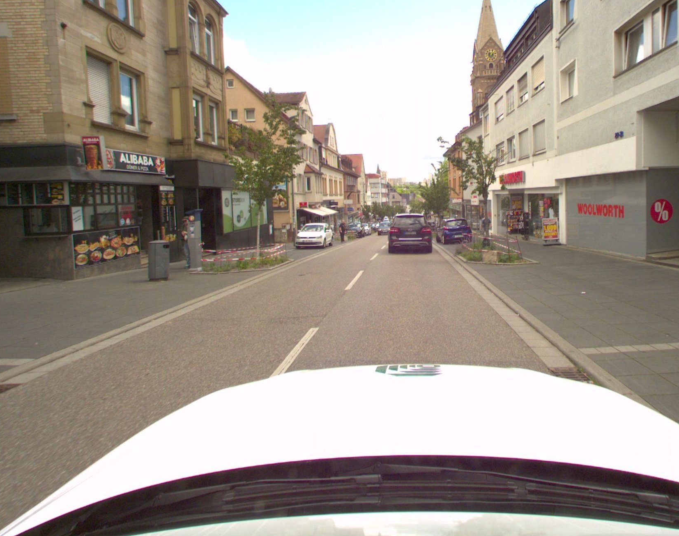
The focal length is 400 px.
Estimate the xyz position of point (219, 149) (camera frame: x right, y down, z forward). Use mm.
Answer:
(-5116, -5193, 18051)

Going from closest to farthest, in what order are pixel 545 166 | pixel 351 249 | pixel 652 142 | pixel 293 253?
1. pixel 652 142
2. pixel 545 166
3. pixel 293 253
4. pixel 351 249

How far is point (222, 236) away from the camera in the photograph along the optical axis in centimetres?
2019

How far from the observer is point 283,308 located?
24.3 feet

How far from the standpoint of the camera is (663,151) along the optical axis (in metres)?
9.37

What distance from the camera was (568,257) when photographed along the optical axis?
11424 mm

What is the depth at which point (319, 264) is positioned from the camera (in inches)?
572

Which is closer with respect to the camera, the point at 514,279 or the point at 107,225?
the point at 514,279

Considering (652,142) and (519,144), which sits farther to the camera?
(519,144)

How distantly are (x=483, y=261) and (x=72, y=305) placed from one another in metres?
10.3

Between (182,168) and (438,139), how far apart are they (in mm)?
9762

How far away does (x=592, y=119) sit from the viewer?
1172 cm

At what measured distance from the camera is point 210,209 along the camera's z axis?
19.3m

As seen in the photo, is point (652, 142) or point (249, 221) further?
point (249, 221)

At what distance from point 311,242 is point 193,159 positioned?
28.6 ft

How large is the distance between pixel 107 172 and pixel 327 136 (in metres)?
37.1

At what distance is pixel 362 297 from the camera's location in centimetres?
774

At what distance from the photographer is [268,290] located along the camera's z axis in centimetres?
959

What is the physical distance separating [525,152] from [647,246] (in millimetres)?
10916

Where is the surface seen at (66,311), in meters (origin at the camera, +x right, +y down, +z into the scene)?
(-4.74, 0.70, 8.16)

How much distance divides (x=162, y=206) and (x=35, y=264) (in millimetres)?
4301

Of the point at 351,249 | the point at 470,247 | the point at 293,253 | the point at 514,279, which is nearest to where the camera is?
the point at 514,279

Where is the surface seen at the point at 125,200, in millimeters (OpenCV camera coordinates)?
(-6566, -2169, 13617)
